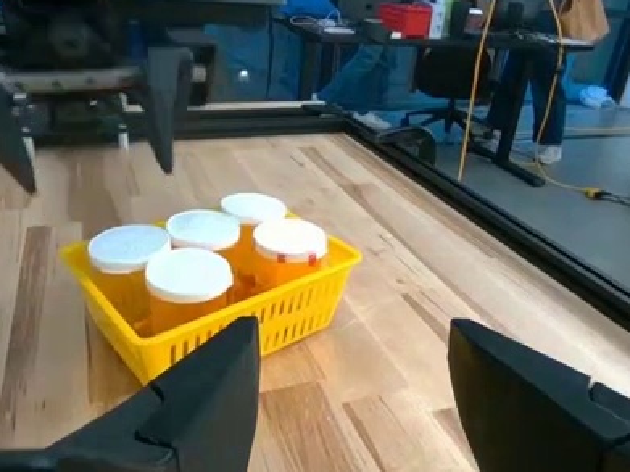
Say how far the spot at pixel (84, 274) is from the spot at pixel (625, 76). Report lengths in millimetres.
It's about 5371 millimetres.
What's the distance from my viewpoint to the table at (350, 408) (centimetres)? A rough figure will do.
The depth is 29 centimetres.
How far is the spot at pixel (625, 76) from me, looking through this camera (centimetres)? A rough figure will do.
It's roughly 461 centimetres from the lens.
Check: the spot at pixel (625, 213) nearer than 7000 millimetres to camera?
Yes.
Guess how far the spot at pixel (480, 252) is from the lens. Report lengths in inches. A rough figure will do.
Its depth is about 19 inches.
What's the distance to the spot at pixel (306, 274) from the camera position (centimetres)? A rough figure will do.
31 centimetres.
